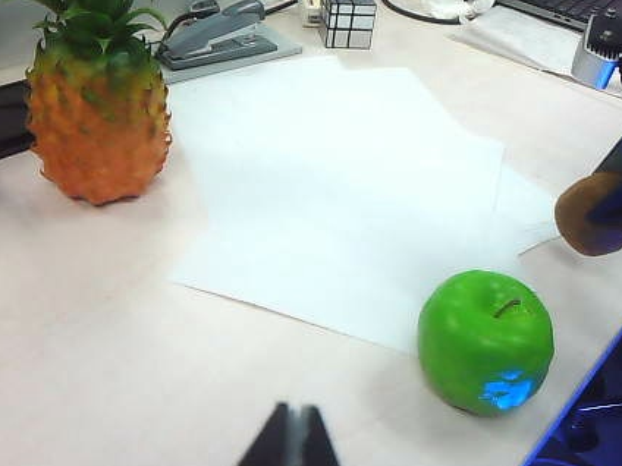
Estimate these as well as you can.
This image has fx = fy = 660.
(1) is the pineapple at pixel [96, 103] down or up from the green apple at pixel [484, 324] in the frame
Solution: up
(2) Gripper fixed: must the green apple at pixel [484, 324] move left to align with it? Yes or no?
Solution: yes
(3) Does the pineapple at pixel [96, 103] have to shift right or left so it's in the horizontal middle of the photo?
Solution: right
